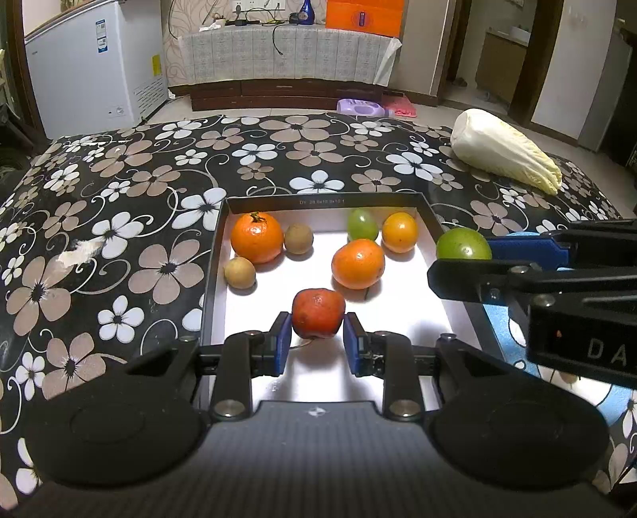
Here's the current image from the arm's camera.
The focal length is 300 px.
The width across the smaller orange fruit @ (399,232) works out to 0.032 m.
The red fruit @ (317,312) lies at a distance from the green fruit @ (362,223) of about 0.118 m.
Seen from the camera, the napa cabbage lies at a depth of 0.343 m.
Relative to the camera, the black-rimmed white box sits at a depth of 0.248 m.
